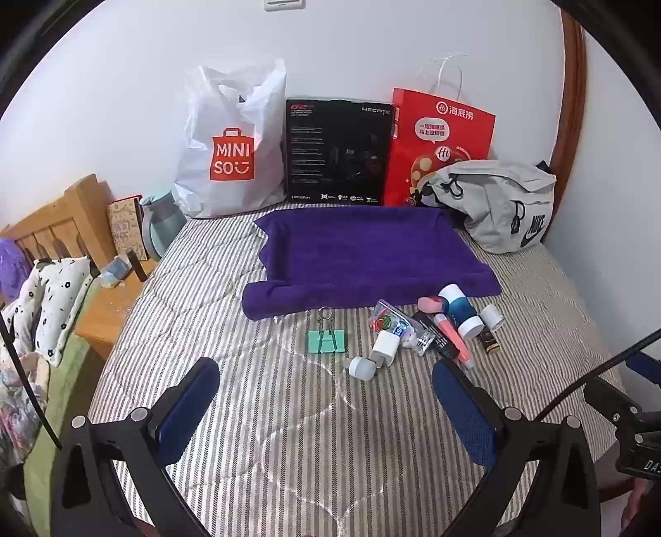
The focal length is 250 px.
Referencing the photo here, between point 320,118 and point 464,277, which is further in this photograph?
point 320,118

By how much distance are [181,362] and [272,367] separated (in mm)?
117

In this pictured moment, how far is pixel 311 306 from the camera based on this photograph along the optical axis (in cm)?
32.5

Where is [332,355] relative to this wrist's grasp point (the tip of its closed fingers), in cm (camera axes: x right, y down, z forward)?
(0.7, 4.5, 15.5)

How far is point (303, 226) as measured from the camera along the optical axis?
45.0 cm

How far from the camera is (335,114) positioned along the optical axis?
40.3cm

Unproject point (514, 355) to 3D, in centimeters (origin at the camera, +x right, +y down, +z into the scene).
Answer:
(26.4, 9.6, 27.7)

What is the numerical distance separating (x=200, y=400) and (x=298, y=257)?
330mm

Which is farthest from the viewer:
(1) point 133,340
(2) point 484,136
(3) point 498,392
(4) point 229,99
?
(2) point 484,136

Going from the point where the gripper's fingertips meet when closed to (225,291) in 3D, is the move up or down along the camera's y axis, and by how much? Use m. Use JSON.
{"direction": "up", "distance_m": 0.028}

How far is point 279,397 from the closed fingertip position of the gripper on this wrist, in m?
0.148

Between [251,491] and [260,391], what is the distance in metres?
0.110

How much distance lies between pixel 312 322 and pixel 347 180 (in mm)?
334

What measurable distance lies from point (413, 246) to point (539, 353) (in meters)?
0.289

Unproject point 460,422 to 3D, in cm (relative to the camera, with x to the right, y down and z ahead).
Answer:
(5.1, 5.2, 7.7)

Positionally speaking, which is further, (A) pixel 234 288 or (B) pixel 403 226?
(B) pixel 403 226

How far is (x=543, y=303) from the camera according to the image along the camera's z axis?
1.142 ft

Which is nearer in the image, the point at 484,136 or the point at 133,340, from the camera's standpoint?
the point at 133,340

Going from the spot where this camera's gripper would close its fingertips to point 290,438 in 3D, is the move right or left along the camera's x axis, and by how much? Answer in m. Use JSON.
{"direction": "left", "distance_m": 0.035}

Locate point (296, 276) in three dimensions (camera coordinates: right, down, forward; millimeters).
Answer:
(-45, -14, 368)

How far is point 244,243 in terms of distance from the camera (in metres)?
0.436

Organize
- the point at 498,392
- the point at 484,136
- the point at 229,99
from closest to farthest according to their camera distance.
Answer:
the point at 498,392
the point at 229,99
the point at 484,136

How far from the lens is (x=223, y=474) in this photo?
0.179 metres

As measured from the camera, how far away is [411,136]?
16.29 inches

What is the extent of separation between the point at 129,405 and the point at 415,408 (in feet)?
1.092

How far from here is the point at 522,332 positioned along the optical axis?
0.304 metres

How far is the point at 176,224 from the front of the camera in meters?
0.507
